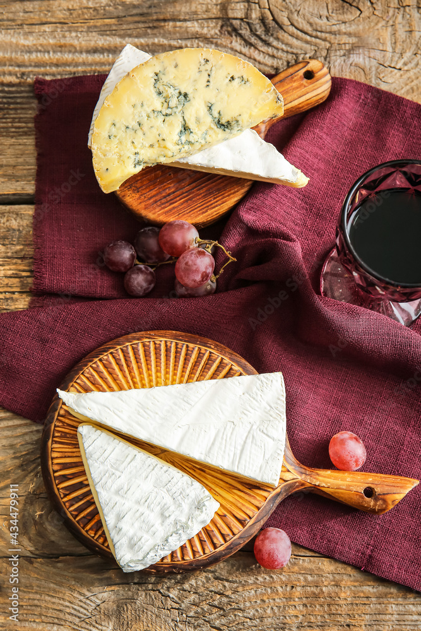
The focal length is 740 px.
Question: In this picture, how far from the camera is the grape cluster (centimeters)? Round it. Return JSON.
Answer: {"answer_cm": 46}

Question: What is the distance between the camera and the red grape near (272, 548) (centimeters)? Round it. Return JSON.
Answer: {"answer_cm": 42}

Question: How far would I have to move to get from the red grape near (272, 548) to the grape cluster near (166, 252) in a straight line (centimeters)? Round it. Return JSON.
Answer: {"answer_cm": 19}

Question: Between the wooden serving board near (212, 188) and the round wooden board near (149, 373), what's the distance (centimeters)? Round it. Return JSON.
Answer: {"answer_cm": 13}

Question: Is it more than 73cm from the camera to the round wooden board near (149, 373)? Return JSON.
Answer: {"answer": false}

